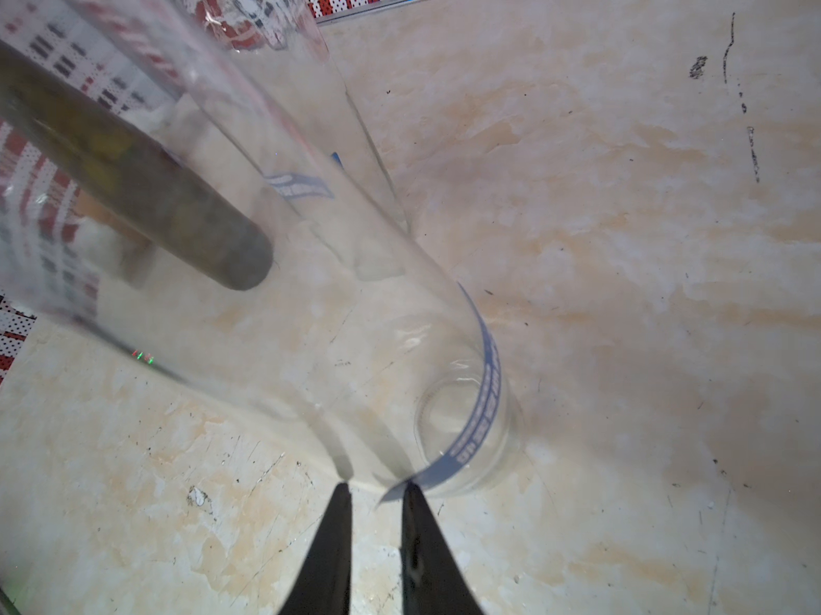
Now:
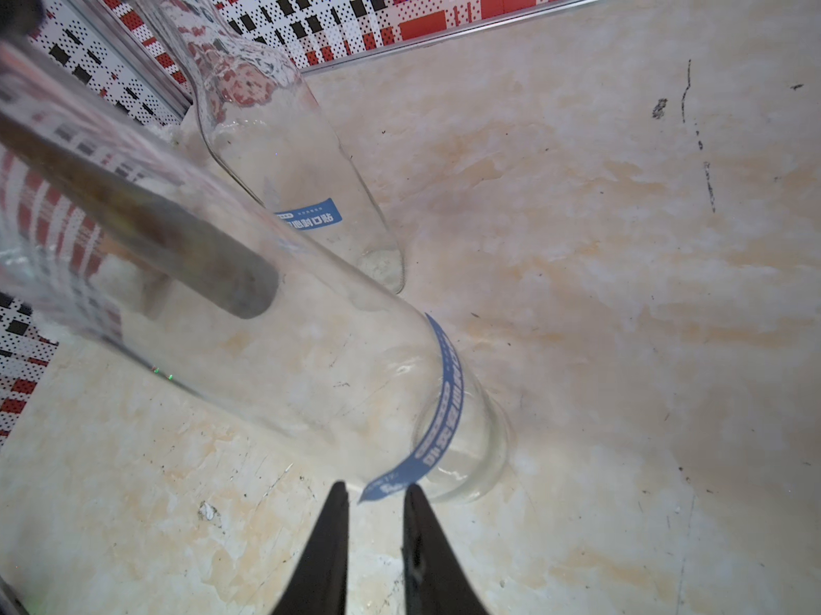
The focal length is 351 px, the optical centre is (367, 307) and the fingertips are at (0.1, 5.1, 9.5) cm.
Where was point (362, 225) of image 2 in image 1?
[370, 189]
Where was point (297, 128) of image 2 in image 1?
[302, 78]
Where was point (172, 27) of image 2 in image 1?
out of view
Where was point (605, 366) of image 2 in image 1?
[632, 349]
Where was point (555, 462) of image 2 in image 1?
[576, 452]
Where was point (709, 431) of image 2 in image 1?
[748, 421]
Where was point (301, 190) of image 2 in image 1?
[304, 146]
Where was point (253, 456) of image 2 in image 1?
[247, 439]
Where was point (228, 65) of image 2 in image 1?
out of view
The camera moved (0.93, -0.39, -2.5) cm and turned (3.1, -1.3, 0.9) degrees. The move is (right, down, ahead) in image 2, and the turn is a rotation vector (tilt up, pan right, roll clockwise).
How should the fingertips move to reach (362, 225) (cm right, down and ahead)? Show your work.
In image 1: (370, 189)
Lens distortion: small
Without the rotation = (370, 189) rotated by (-3.1, 1.3, -0.9) degrees = (376, 210)
Parallax in y = 210 − 225 = -15 px
Pixels from centre = 210 − 307 = -97 px
Depth = (focal length × move down − pixels from centre × move ahead) / parallax = (351 × (-0.39) − (-97) × (-2.5)) / (-15) = (-136.89 − 242.5) / (-15) = -379.39 / (-15) = 25.3 cm
Right of the camera ≈ -0.4 cm
Down from the camera ≈ -5.5 cm
From the fingertips = (right, down, depth) − fingertips = (-0.4, -5.5, 25.3) − (0.1, 5.1, 9.5) = (-0.5, -10.6, 15.8) cm
Would the fingertips close on that exact spot? no
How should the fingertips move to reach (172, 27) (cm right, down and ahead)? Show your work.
In image 1: out of view, so can't triangulate
Depth ≈ 15.1 cm
Right of the camera ≈ -8.5 cm
Down from the camera ≈ -11.3 cm
From the fingertips = (right, down, depth) − fingertips = (-8.5, -11.3, 15.1) − (0.1, 5.1, 9.5) = (-8.6, -16.4, 5.6) cm
Would the fingertips close on that exact spot? no
